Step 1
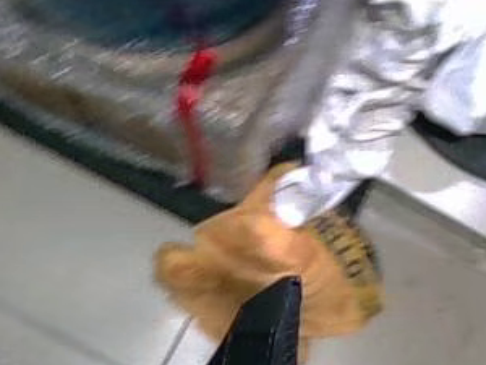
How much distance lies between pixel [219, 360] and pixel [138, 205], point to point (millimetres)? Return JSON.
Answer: {"answer_mm": 632}
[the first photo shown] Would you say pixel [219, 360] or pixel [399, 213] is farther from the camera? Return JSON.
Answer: {"answer": "pixel [399, 213]"}
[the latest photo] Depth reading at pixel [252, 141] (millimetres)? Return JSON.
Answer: {"answer_mm": 506}
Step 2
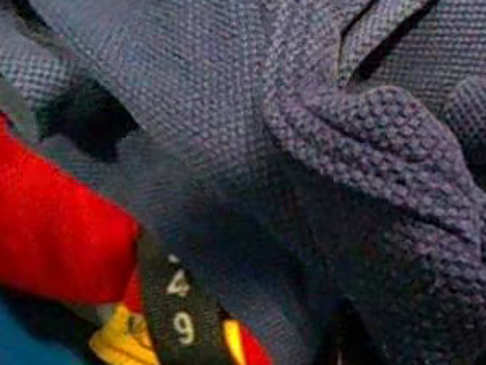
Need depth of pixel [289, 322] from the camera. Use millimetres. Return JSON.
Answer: {"answer_mm": 93}
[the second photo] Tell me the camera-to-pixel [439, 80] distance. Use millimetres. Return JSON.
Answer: {"answer_mm": 84}
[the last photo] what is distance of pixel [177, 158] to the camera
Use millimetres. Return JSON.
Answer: {"answer_mm": 86}
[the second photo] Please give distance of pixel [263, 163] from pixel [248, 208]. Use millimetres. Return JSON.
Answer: {"answer_mm": 7}
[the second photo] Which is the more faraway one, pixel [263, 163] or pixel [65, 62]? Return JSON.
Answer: {"answer": "pixel [65, 62]"}
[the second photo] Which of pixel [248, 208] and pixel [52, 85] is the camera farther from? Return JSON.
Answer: {"answer": "pixel [52, 85]"}
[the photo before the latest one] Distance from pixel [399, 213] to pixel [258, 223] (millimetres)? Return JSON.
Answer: {"answer_mm": 165}
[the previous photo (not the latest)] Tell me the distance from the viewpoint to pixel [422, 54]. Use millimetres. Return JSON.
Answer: {"answer_mm": 600}
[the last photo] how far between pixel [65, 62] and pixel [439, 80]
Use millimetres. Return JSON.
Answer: {"answer_mm": 64}
